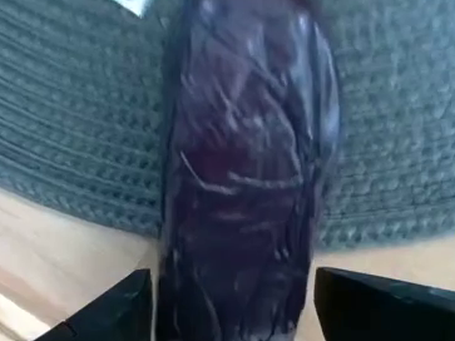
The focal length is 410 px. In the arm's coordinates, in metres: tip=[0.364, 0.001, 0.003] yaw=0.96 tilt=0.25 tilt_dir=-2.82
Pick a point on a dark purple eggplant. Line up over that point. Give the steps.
Dark purple eggplant: at (247, 202)
Where the gripper would land: (238, 284)
Error right in the picture ≈ 0.003 m
Error up in the picture ≈ 0.025 m
Picture right, in the arm's axes = (cos(yaw), sin(yaw)) = (cos(0.96), sin(0.96)) = (0.574, 0.819)
Picture up, in the arm's axes = (-sin(yaw), cos(yaw)) = (-0.819, 0.574)
Move = error right × picture right + error up × picture up = 0.003 × (0.574, 0.819) + 0.025 × (-0.819, 0.574) = (-0.019, 0.017) m
New position = tip + move = (0.364, 0.001) + (-0.019, 0.017) = (0.345, 0.018) m
Distance to move = √((-0.019)² + 0.017²) = 0.025 m
Lined up before moving (within 0.02 m)? 0.025 ≥ 0.02, so no
